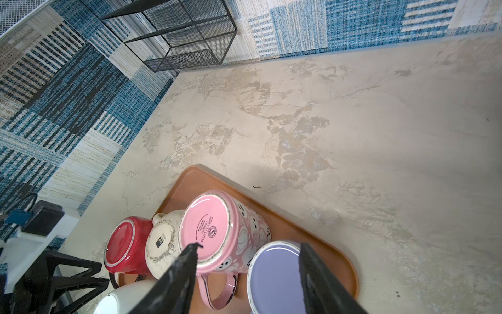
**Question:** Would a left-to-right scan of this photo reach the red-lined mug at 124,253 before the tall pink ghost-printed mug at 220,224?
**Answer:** Yes.

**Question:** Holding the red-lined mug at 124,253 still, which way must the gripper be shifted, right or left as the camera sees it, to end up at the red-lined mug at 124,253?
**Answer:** Left.

